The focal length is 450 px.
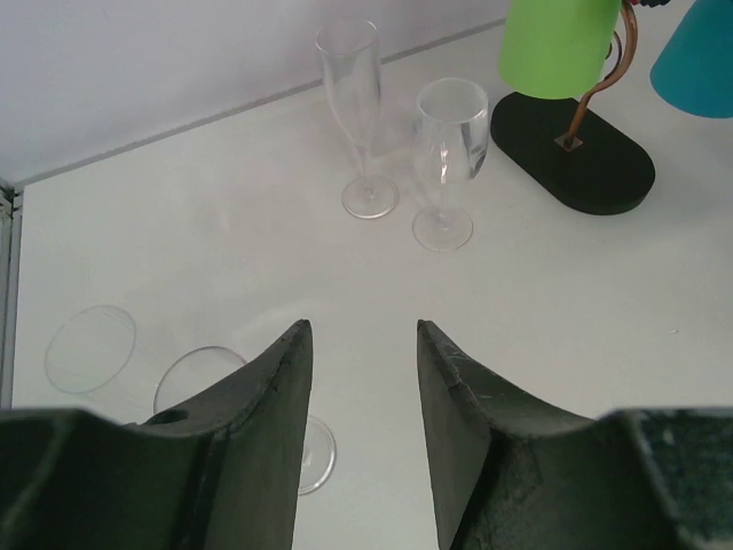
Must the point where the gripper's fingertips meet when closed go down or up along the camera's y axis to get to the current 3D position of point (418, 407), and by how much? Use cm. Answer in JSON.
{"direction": "down", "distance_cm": 10.6}

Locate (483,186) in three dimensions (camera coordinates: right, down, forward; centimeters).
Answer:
(13.9, -11.0, 54.5)

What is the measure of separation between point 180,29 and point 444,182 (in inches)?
16.67

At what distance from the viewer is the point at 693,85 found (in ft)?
1.082

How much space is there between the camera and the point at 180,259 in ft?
1.772

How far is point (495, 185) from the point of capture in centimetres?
54.5

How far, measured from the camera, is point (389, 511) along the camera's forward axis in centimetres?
38.1

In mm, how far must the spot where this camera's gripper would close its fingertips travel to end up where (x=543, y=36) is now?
280

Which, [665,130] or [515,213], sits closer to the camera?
[515,213]

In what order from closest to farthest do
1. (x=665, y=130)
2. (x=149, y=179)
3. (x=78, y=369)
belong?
(x=78, y=369) < (x=665, y=130) < (x=149, y=179)

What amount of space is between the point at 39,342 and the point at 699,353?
69.4 cm

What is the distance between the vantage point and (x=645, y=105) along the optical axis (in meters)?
0.582

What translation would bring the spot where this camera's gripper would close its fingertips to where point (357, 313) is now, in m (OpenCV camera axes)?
(-0.011, 0.022, 0.328)

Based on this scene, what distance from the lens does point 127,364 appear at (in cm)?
25.4

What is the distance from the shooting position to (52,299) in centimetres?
53.1

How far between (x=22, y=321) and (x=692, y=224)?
77.5cm

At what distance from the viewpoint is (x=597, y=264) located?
47.5 centimetres

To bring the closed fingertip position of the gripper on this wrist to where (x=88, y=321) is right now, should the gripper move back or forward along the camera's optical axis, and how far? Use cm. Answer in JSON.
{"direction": "forward", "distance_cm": 11.4}

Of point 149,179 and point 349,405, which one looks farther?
point 149,179

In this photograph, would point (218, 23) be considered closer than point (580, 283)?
No

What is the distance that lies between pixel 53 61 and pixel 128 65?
8.3 cm

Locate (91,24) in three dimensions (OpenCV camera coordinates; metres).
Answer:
(-0.337, -0.303, 0.532)

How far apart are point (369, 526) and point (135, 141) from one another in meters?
0.622

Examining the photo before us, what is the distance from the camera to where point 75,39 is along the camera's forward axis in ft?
1.769

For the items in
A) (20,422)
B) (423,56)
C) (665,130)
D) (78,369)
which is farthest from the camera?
(423,56)

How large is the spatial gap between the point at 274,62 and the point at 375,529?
61.9cm

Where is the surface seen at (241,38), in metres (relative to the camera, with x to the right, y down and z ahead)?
(-0.178, -0.327, 0.610)
